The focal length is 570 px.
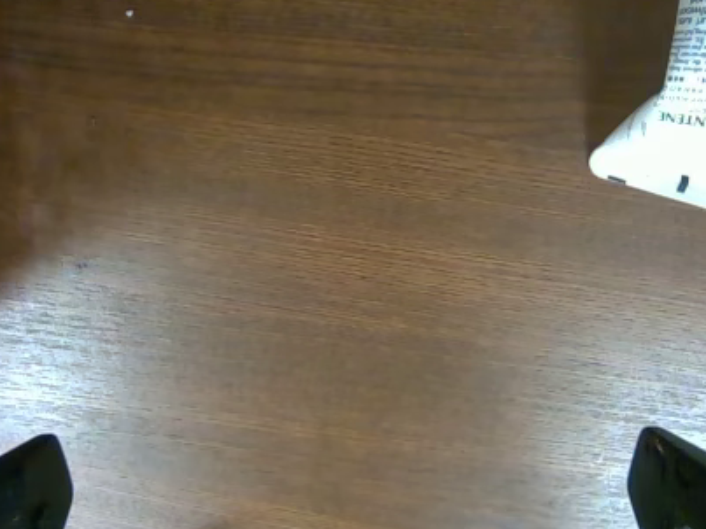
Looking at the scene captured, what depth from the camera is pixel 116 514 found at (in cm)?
34.3

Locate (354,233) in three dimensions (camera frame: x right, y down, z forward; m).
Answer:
(0.001, -0.015, 0.273)

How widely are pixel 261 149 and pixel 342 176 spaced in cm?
3.9

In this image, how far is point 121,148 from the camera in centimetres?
27.0

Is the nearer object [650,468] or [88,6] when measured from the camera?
[650,468]

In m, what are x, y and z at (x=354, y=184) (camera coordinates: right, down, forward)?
(0.001, -0.037, 0.265)

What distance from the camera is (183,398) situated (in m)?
0.313

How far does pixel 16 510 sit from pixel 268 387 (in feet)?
0.731

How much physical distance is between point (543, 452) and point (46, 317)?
0.905ft

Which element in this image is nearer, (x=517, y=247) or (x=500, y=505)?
(x=517, y=247)

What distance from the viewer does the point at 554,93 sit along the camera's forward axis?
24.4 cm

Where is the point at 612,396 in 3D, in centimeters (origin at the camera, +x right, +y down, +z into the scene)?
(13.2, 6.7, 28.8)

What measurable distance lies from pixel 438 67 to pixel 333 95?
4.7cm

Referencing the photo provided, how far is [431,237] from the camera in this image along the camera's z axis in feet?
0.885

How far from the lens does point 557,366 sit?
285mm

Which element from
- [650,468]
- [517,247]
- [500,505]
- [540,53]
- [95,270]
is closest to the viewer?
[650,468]

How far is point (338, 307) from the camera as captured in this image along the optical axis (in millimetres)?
286

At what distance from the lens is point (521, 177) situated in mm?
257

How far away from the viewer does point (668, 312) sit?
27.1 cm

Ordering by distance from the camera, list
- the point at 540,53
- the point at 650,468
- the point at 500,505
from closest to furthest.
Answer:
1. the point at 650,468
2. the point at 540,53
3. the point at 500,505

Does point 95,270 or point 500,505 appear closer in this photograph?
point 95,270

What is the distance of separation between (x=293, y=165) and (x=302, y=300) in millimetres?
68

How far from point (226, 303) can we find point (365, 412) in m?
0.093
